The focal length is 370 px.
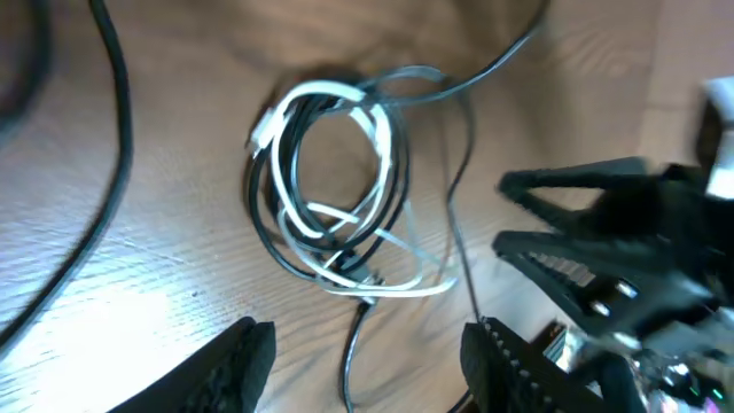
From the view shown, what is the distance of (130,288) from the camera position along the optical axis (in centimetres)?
16.8

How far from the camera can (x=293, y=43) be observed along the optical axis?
0.199 m

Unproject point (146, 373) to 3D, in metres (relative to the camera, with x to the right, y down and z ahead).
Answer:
(-0.109, 0.081, 0.180)

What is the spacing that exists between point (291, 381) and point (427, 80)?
23.3 centimetres

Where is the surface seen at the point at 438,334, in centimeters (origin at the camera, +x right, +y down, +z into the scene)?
(6.7, 12.5, 36.3)

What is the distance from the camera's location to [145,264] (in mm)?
170

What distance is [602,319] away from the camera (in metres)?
0.189

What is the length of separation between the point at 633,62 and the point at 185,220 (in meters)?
0.762

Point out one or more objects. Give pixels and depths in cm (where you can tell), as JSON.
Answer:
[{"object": "thicker arm cable", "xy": [123, 163]}, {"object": "coil", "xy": [333, 196], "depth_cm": 23.9}]

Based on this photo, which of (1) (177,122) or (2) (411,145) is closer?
(1) (177,122)

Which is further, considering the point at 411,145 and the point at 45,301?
the point at 411,145

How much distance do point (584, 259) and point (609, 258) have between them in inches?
0.41

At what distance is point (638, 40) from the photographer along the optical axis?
63.8 centimetres

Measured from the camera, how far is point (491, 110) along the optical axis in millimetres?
350

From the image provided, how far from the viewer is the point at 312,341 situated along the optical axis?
0.823ft

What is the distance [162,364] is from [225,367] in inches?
5.77

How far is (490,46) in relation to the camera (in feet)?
1.073

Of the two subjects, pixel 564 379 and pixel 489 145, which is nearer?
pixel 564 379
